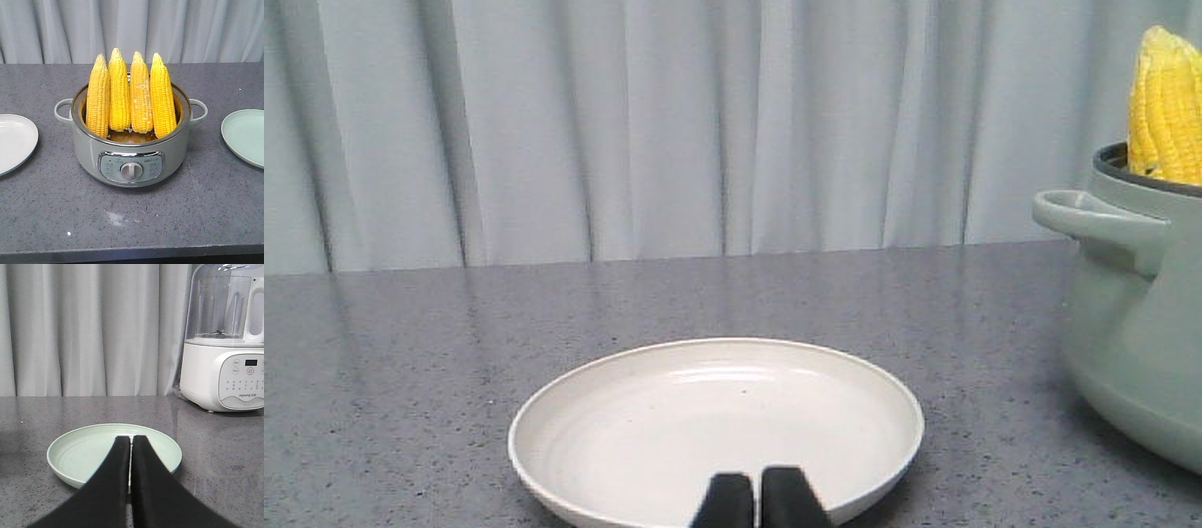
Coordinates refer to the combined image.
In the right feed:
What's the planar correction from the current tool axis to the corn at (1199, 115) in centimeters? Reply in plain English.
22.5 cm to the right and 2.5 cm up in the gripper frame.
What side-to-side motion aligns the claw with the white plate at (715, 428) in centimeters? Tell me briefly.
Should be 1.6 cm to the left.
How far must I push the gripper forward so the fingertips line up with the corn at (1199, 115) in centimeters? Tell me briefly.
29.7 cm more.
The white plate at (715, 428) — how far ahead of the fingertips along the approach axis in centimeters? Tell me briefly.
26.8 cm ahead.
